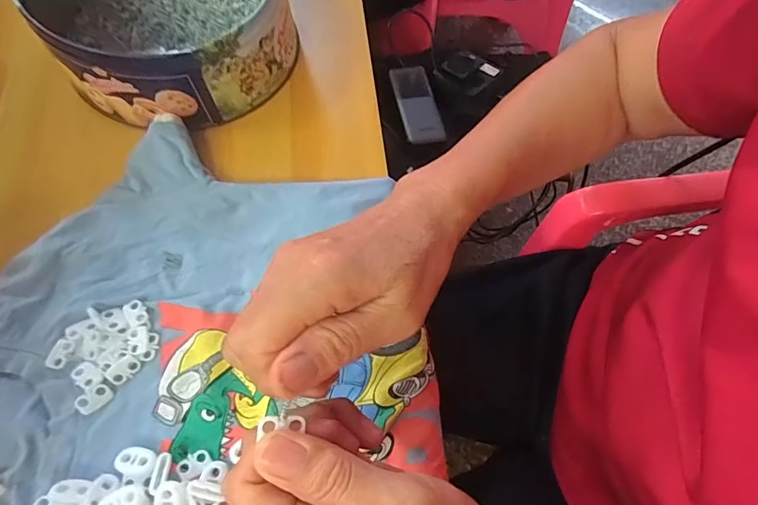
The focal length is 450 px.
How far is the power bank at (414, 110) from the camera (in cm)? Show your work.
Edges: (405, 67), (429, 144)
Actual size ≈ 11.0 cm
Size in pixels = √((429 − 405)² + (144 − 67)²) = 81 px
Depth = focal length × actual size / size in pixels = 450 × 11.0 / 81 = 61.1 cm
